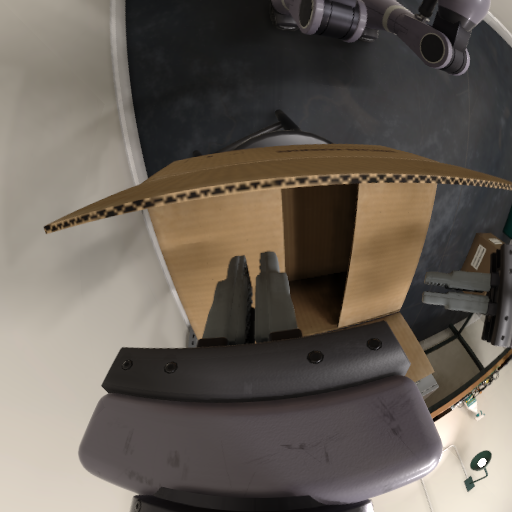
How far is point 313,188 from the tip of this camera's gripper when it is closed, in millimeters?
227

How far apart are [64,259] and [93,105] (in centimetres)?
38.1

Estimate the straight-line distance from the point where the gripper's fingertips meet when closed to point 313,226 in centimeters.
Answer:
23.9

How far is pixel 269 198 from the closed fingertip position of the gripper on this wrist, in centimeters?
7.6

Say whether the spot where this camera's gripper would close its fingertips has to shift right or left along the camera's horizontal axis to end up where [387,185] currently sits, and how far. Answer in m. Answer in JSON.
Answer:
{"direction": "right", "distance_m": 0.138}

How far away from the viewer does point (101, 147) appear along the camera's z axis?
1.370 feet

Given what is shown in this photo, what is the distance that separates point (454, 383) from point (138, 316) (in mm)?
2381

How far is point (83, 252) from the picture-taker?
352mm

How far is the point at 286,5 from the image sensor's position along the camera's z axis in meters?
0.296

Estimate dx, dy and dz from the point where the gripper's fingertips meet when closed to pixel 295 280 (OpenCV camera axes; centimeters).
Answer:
(7.5, 3.6, 26.7)

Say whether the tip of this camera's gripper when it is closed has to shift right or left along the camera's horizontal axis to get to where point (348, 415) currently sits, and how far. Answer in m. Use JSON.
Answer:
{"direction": "right", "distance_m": 0.020}

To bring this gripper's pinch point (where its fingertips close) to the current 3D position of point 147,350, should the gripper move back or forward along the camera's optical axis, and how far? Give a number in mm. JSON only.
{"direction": "back", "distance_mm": 86}

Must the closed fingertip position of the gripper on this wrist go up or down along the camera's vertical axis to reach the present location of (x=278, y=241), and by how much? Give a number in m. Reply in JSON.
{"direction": "up", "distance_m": 0.025}

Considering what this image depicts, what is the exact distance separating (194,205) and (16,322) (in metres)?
0.297

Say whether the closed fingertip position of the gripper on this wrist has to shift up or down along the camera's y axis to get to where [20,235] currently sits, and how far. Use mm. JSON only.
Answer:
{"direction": "up", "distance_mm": 40}

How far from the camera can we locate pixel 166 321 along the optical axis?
739mm

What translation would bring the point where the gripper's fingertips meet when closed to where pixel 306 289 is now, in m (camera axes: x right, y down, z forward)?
(0.091, 0.050, 0.242)

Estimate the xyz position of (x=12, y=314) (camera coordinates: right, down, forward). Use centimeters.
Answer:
(-32.1, 7.7, 16.1)

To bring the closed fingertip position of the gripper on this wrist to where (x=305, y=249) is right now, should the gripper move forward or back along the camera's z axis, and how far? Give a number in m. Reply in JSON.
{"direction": "forward", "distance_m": 0.233}

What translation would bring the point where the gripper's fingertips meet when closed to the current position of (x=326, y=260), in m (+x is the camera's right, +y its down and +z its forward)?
(0.132, -0.002, 0.251)
